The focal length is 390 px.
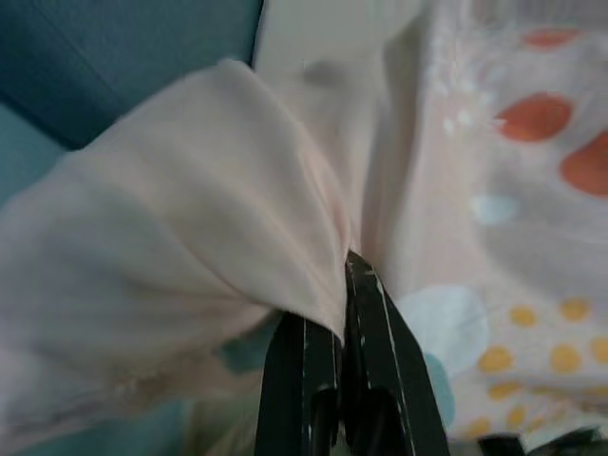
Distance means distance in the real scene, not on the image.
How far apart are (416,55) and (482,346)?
9.5cm

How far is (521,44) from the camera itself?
5.65 inches

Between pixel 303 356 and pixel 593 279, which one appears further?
pixel 593 279

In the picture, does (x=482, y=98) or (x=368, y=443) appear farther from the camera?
(x=482, y=98)

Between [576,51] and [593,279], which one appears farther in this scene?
[576,51]

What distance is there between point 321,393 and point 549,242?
0.271 feet

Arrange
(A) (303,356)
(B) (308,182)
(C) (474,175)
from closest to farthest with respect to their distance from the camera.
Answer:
(A) (303,356) < (B) (308,182) < (C) (474,175)

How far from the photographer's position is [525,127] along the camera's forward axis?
129mm

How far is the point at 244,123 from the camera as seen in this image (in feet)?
0.34

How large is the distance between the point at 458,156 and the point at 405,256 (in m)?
0.04

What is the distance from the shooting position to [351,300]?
76 mm

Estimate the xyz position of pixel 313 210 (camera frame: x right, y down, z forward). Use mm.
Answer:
(2, -3, 85)

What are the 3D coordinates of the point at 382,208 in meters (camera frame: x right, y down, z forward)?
(0.021, -0.005, 0.107)

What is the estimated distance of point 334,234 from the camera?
0.08 m

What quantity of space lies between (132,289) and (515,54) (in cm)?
14.9

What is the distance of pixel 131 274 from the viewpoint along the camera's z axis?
90mm

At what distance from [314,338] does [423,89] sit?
0.09 metres

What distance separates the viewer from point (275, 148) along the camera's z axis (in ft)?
0.32

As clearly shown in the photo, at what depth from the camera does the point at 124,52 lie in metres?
0.31

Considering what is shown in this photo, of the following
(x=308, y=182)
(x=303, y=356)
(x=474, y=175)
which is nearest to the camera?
(x=303, y=356)

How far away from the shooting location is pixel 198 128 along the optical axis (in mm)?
105

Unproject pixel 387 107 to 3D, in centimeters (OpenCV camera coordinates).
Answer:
(2.6, -3.8, 12.5)
